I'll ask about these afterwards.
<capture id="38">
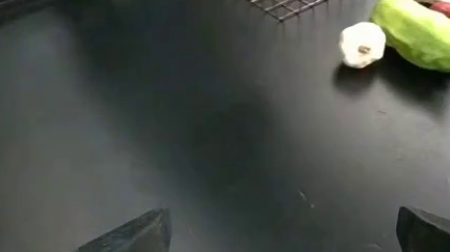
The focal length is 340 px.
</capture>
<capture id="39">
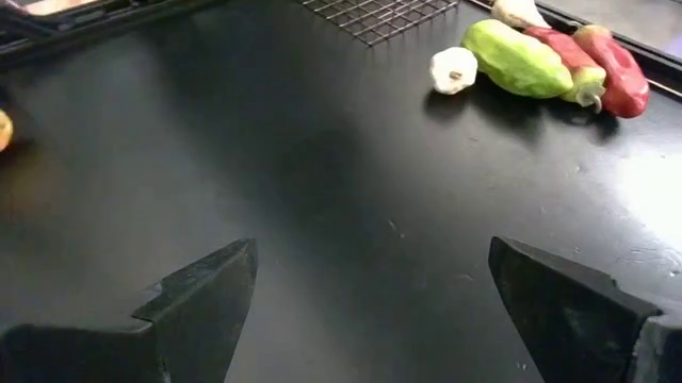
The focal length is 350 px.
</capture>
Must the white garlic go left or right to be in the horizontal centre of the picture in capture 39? left
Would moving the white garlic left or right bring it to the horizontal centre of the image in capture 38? left
